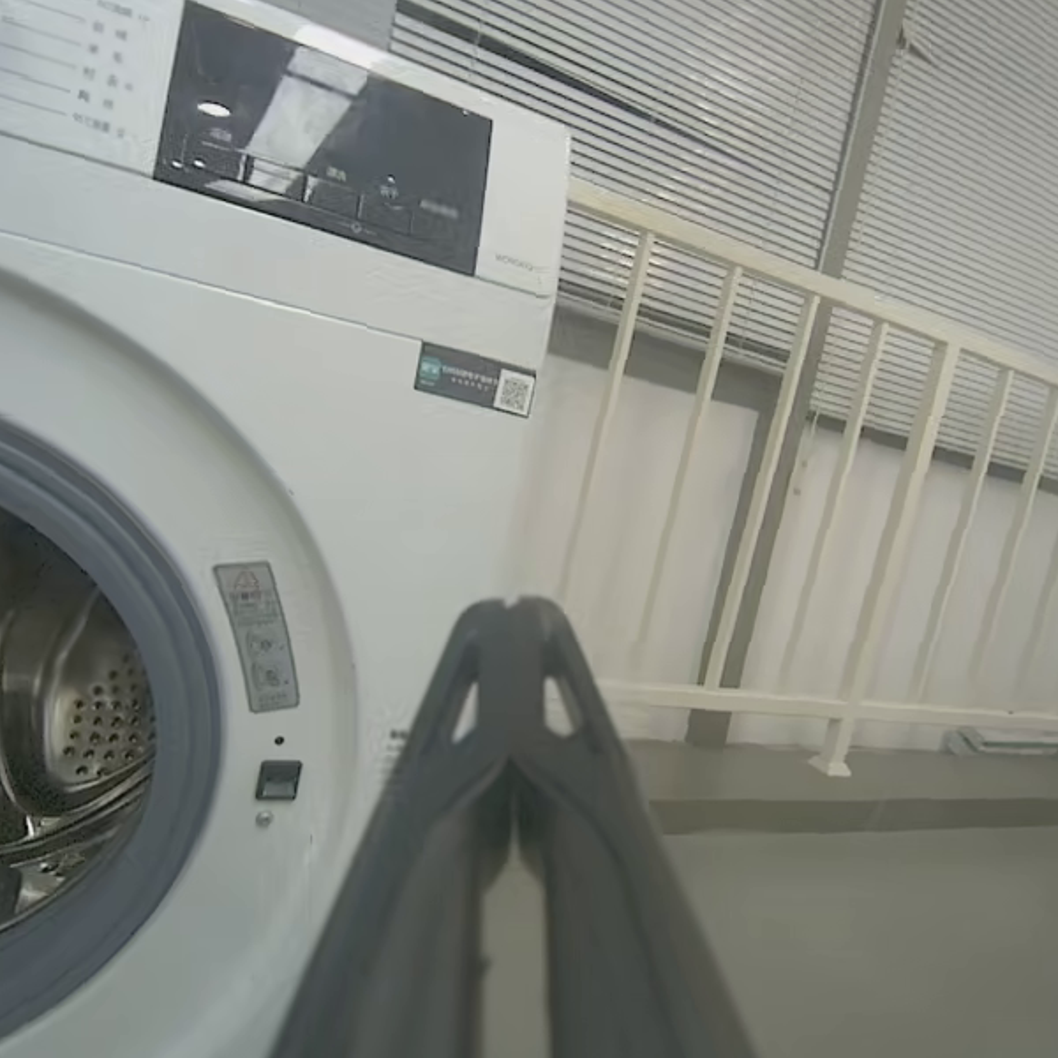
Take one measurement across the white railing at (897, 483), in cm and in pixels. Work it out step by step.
True span ≈ 68.2 cm
Edges: (817, 716), (953, 324)
Span in pixels = sqrt((953 - 817)^2 + (716 - 324)^2) = 415 px
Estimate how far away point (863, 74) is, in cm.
140.3
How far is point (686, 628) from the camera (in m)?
1.52
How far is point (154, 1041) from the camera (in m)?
0.44
